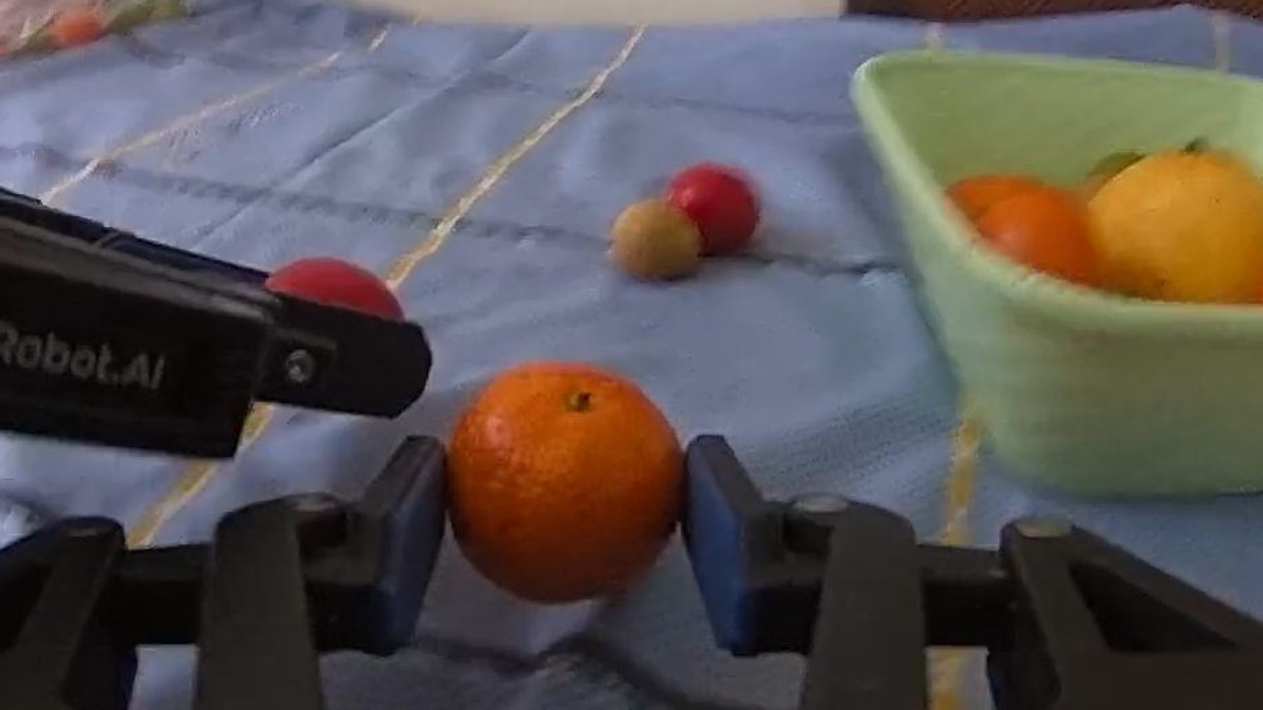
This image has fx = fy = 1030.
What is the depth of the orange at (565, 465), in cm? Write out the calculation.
True span ≈ 3.1 cm
Edge pixels: (565, 364), (565, 602)
Span in pixels = 602 − 364 = 238 px
Distance = focal length × true span / span in pixels = 1030 × 3.1 / 238 = 13.4 cm
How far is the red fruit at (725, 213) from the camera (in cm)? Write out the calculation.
True span ≈ 2.8 cm
Edge pixels: (691, 165), (747, 243)
Span in pixels = √((747 − 691)² + (243 − 165)²) = 96 px
Distance = focal length × true span / span in pixels = 1030 × 2.8 / 96 = 30.0 cm
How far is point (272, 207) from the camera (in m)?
0.335
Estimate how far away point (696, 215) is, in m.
0.290
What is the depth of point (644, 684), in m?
0.151
